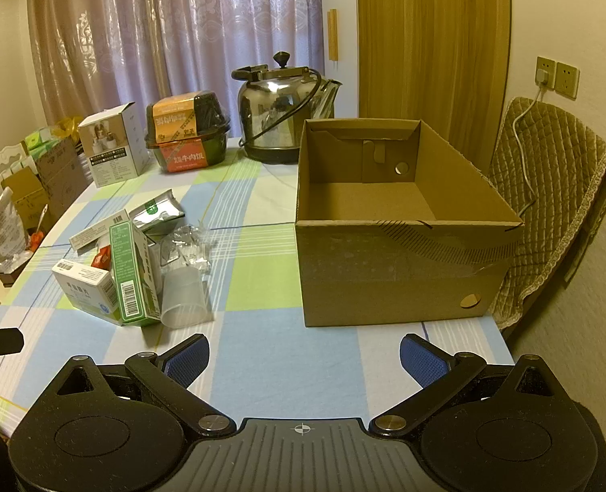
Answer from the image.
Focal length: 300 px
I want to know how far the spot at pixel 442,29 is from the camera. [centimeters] About 62.6 cm.
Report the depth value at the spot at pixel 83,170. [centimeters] Its depth is about 130.3 cm.
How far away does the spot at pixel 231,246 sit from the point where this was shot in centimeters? Roughly 43.7 cm from the viewpoint.
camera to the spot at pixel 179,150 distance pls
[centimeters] That's 62.2 cm.
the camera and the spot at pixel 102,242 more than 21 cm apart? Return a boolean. true
